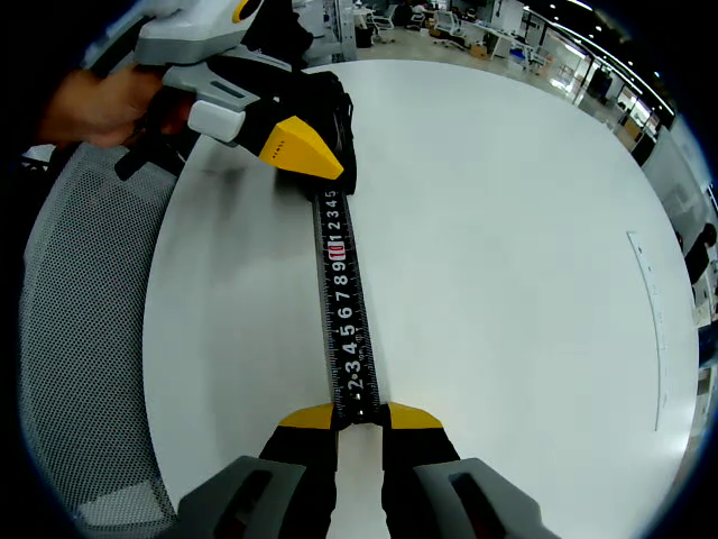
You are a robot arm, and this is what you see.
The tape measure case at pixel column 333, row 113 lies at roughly 12.7 centimetres from the camera.
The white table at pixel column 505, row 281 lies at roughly 14.4 centimetres from the camera.
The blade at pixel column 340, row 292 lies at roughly 12.7 centimetres from the camera.
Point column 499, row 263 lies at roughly 14.8 centimetres from the camera.
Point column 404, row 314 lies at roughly 14.0 centimetres from the camera.
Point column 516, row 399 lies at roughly 11.8 centimetres from the camera.
